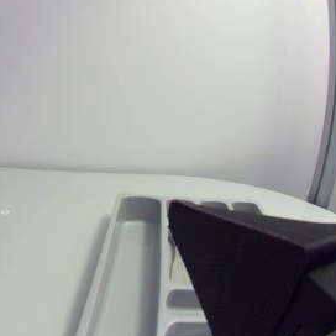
[INFO] the spot at (240, 178) z-depth (inches): 35.7
[INFO] depth reading for the spot at (8, 190) (inches): 23.5
[INFO] farther from viewpoint the spot at (20, 176) vs the organizer at (127, 284): spot at (20, 176)
[INFO] Euclidean the spot at (8, 190)–the organizer at (127, 284) (inches): 16.1
[INFO] camera range to the spot at (206, 5) (inches): 27.9
[INFO] Euclidean the spot at (20, 176)–the spot at (240, 178) (inches): 26.6
[INFO] the spot at (152, 91) depth from viewpoint (inches): 30.1
[INFO] lens-to-spot at (121, 299) distance (inches): 13.8
